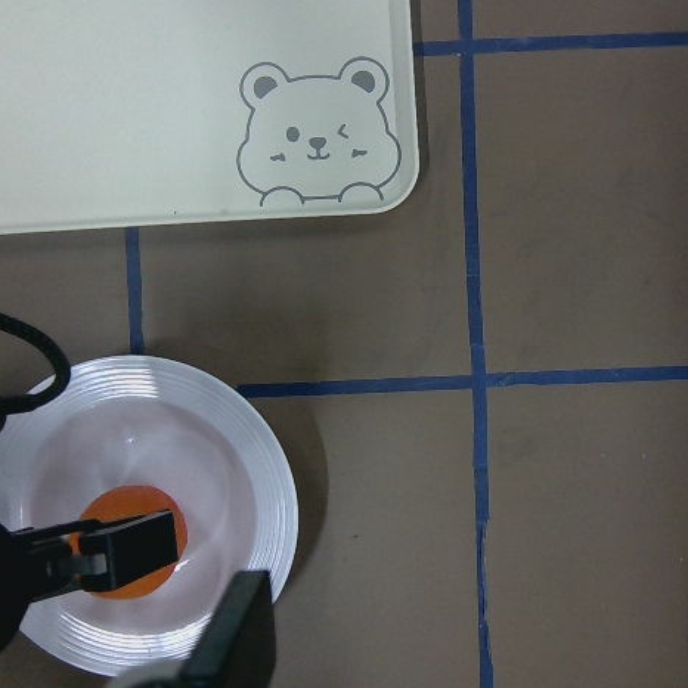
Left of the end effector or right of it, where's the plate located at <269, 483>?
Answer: left
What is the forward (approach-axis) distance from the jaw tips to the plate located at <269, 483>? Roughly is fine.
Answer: 30 cm
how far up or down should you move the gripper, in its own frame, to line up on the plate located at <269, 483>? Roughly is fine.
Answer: 8 cm down
